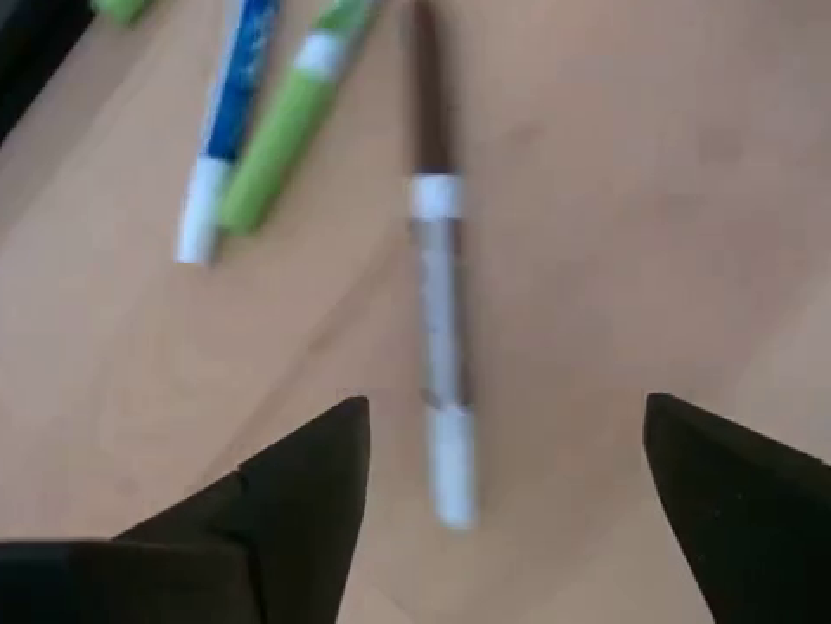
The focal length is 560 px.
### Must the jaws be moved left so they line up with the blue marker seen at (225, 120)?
Yes.

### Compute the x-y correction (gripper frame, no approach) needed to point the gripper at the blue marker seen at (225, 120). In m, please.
0.070 left, 0.054 up

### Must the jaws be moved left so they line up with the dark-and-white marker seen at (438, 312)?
Yes.

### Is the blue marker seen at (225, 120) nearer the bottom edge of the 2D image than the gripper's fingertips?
No.

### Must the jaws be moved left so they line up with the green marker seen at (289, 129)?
Yes.

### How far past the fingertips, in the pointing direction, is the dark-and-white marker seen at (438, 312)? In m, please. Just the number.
0.043

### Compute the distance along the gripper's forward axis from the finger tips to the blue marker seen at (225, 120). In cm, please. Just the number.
6.0

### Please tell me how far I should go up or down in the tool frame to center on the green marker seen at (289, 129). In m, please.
0.052 up

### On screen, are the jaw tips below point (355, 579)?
No.

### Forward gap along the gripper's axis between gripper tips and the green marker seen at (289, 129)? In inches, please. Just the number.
2.4

